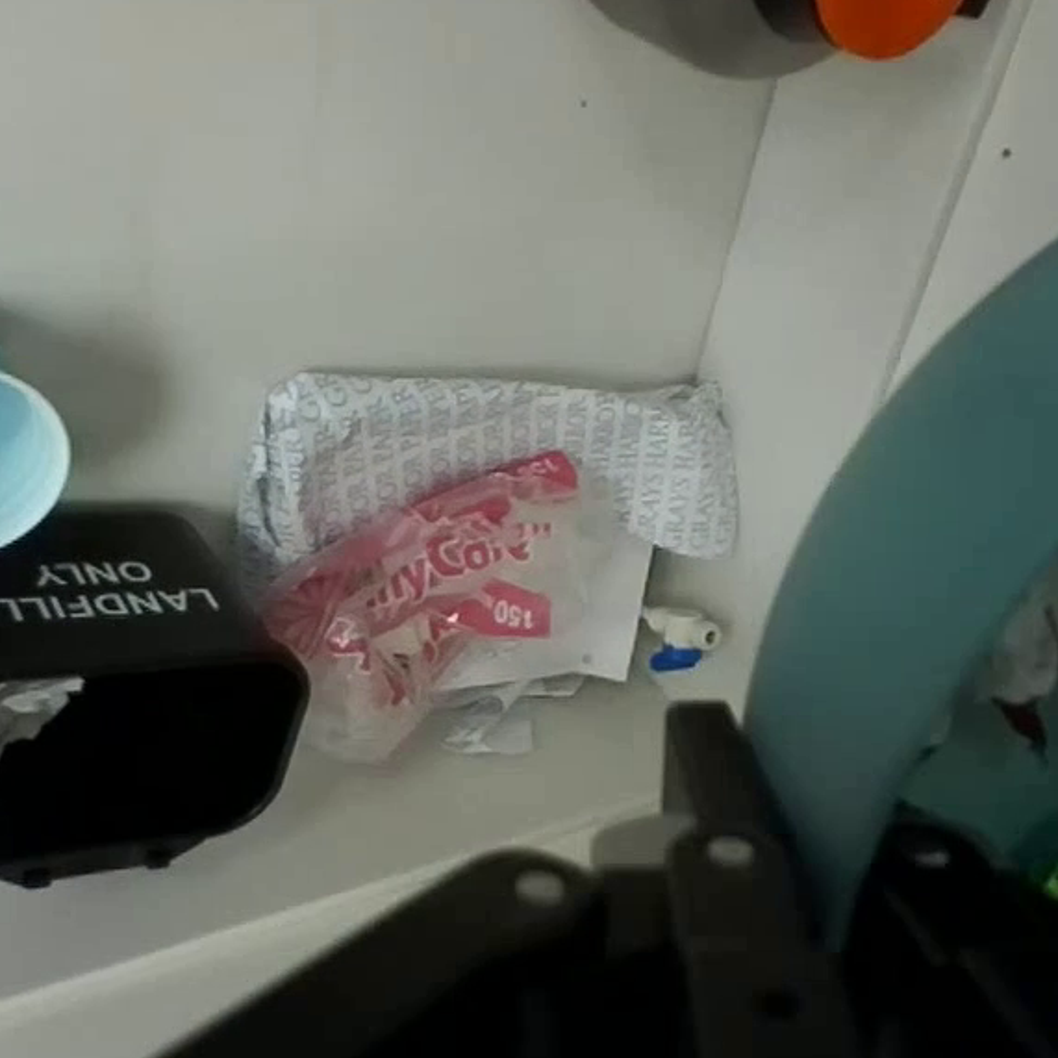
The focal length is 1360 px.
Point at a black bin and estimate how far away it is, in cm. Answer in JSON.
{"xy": [102, 606], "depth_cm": 68.1}
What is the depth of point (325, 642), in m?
0.755
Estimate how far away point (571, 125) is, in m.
0.780
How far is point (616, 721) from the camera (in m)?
1.030
